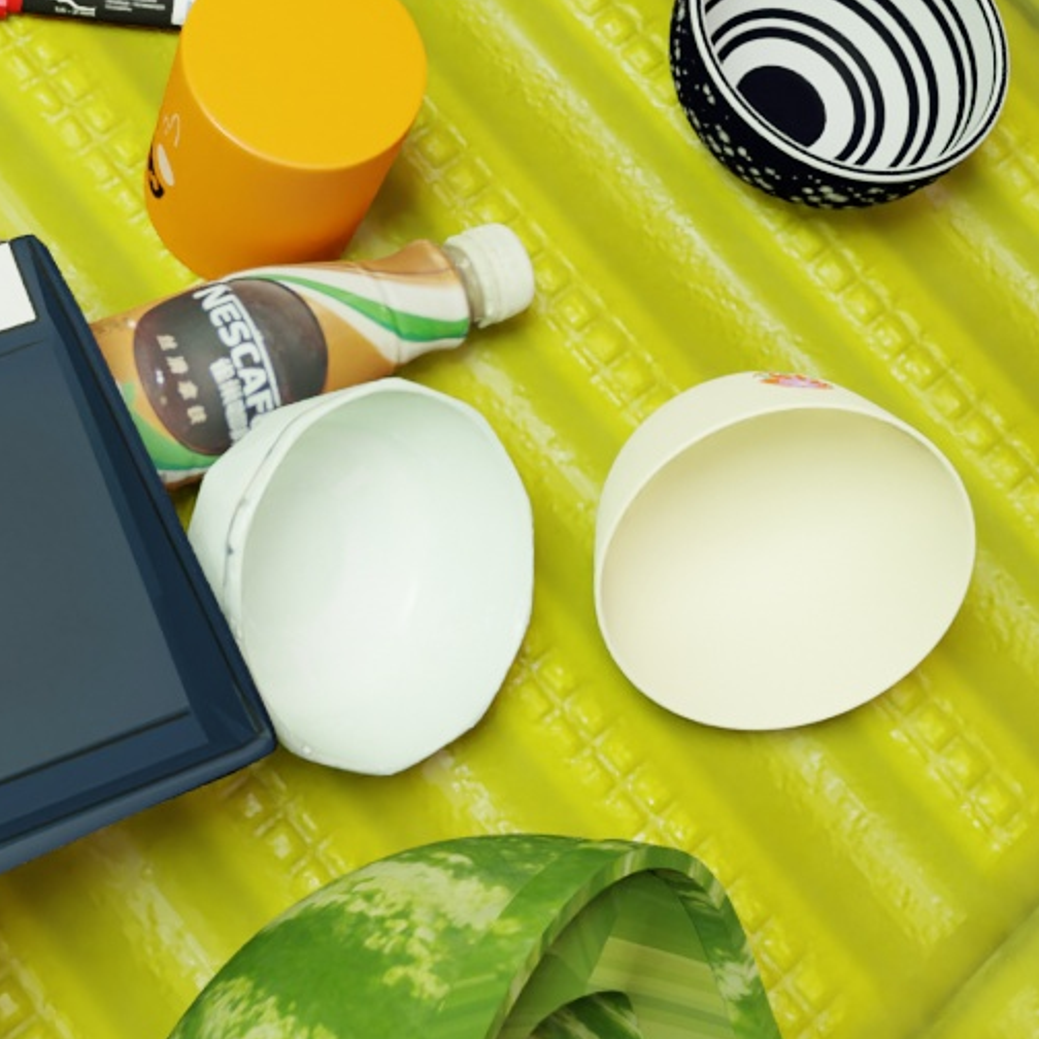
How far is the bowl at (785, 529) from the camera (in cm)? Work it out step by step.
Edge pixels: (595, 550), (976, 550)
Real span ≈ 12.4 cm
Apparent span = 976 − 595 = 381 px
Focal length ≈ 1890 px
Depth = focal length × real span ÷ apparent span = 1890 × 12.4 ÷ 381 = 61.5 cm
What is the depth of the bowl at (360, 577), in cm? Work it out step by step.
Edge pixels: (380, 379), (380, 777)
Real span ≈ 12.2 cm
Apparent span = 777 − 379 = 398 px
Depth = focal length × real span ÷ apparent span = 1890 × 12.2 ÷ 398 = 57.9 cm
